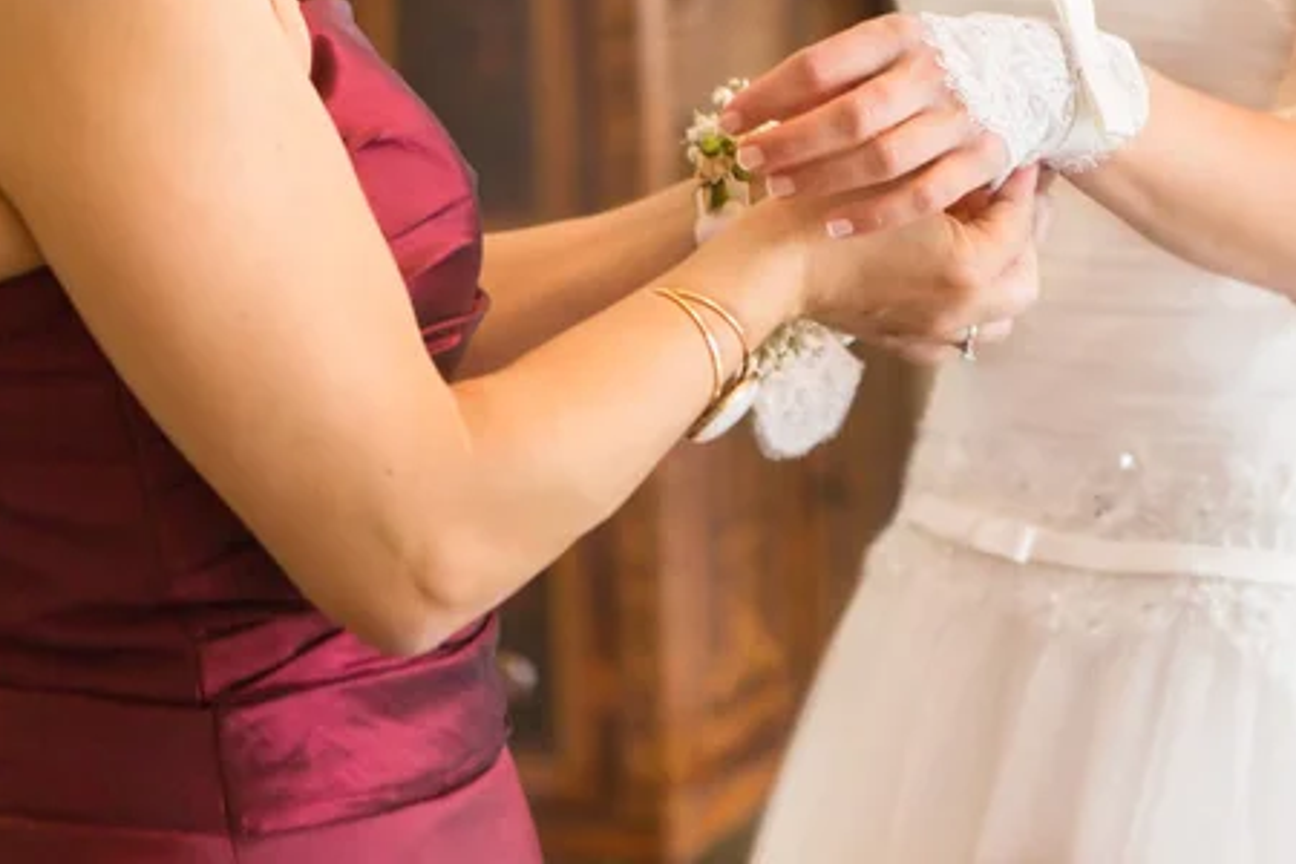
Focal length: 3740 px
How far back from the lens is the white lace glove?
Options: 12.4 feet | 8.8 feet | 6.2 feet

6.2 feet

Longest side of the gold bracelet at 724,390 — how long?
Options: 0.2 feet | 0.4 feet

0.2 feet

Looking at this photo, what's the depth of the gold bracelet at 724,390?
Options: 16.3 feet | 27.3 feet | 9.7 feet | 5.8 feet

5.8 feet

